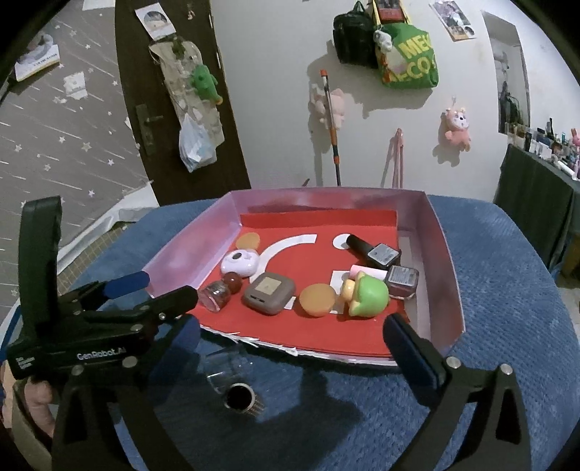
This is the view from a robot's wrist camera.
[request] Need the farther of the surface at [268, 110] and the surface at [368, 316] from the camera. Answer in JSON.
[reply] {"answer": "surface at [268, 110]"}
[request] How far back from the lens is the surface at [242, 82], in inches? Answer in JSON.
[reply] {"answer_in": 44}
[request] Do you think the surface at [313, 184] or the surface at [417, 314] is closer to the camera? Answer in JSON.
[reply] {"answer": "surface at [417, 314]"}
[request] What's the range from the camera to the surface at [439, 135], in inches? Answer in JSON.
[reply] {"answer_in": 37}
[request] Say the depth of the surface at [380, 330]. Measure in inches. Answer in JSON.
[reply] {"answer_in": 7}
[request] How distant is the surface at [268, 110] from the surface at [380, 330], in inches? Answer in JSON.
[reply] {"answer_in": 57}
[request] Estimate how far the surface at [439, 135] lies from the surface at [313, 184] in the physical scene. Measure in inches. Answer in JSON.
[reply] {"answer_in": 36}
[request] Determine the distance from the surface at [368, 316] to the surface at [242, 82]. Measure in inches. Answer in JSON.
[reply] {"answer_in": 61}
